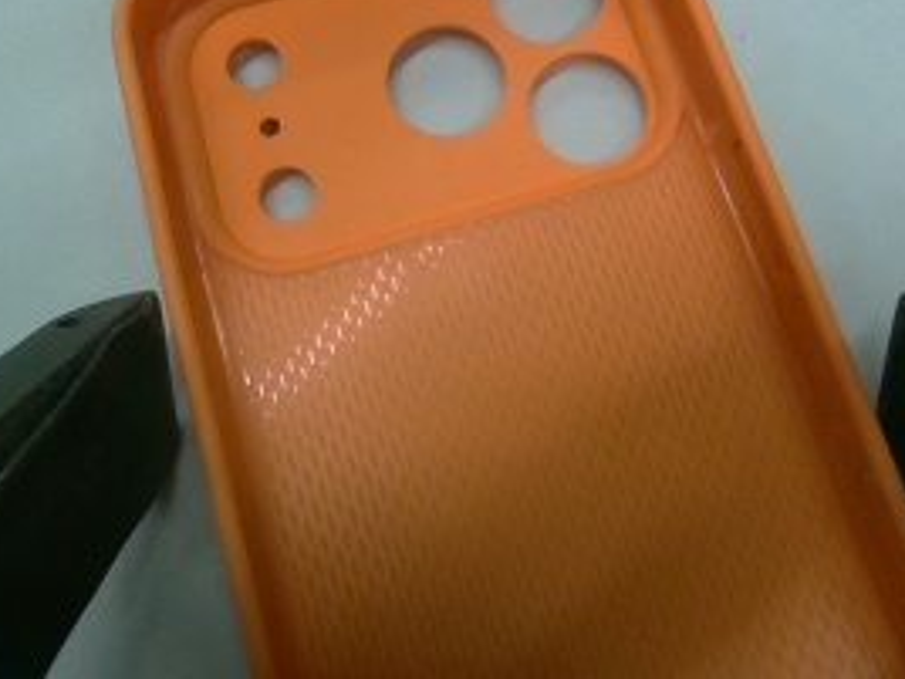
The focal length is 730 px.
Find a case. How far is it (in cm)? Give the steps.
Location: (545, 376)
Opposite edges: (189, 393), (800, 249)
Size in the image = sqrt((800 - 189)**2 + (393 - 249)**2) = 628 px
True size ~ 7.4 cm
Distance from the camera = focal length * true size / size in the image = 730 * 7.4 / 628 = 8.6 cm
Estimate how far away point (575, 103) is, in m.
0.104
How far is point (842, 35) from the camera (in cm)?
10.7
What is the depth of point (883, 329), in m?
0.096
